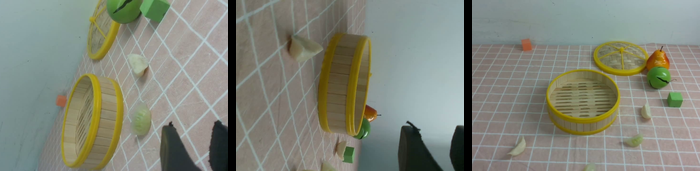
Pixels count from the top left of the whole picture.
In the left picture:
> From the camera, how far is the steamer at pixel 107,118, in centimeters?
around 42.9cm
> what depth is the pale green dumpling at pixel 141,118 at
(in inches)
around 14.0in
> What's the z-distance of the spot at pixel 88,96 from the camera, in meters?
around 0.574m
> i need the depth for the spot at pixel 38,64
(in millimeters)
around 821mm
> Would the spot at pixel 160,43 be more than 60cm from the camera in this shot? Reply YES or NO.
NO
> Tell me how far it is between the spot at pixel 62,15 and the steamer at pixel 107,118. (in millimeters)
around 462mm
